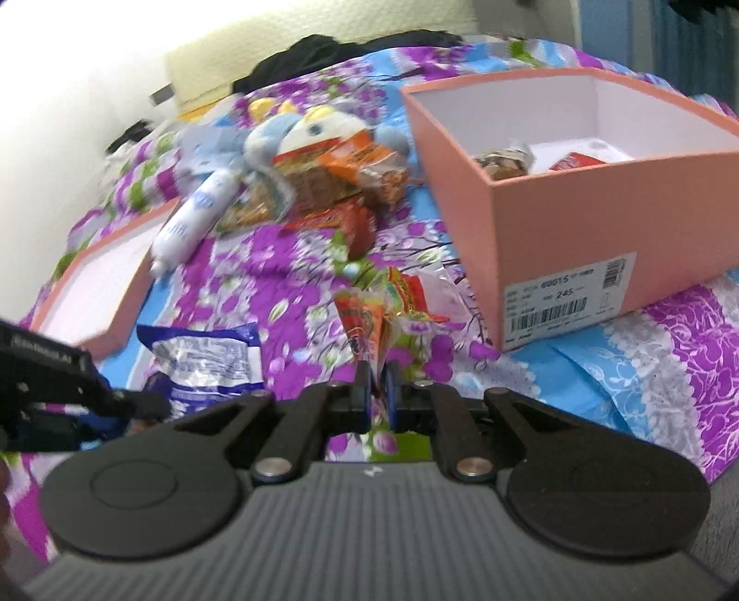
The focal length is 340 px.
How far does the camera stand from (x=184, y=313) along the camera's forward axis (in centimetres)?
33.6

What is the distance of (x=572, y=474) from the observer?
1.90 inches

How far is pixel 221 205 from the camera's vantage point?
49.4cm

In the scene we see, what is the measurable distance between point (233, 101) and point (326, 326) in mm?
1014

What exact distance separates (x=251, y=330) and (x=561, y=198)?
26.1cm

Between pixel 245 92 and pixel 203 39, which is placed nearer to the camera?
pixel 245 92

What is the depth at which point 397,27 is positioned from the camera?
1.533m

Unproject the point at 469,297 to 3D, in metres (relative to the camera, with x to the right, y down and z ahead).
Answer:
(0.070, 0.008, 0.252)

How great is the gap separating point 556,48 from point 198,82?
6.115 ft

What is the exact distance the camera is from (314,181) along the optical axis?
409 mm

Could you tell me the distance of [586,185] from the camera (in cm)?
13.5

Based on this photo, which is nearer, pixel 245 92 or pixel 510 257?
pixel 510 257

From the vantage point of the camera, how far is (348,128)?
0.403 meters

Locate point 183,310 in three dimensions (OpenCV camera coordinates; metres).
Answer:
(-0.215, 0.027, 0.341)

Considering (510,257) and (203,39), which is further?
(203,39)

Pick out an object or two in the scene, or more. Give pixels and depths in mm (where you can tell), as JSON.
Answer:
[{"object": "white spray can", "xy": [191, 217], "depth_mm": 434}, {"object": "crinkly clear-and-red wrapper", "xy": [418, 296]}, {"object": "plush toy", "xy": [319, 126], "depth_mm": 404}, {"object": "orange packet", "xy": [364, 323]}, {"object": "box lid", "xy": [96, 277], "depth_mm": 492}]

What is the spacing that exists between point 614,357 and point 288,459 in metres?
0.202

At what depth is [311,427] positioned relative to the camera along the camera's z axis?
7.2 centimetres
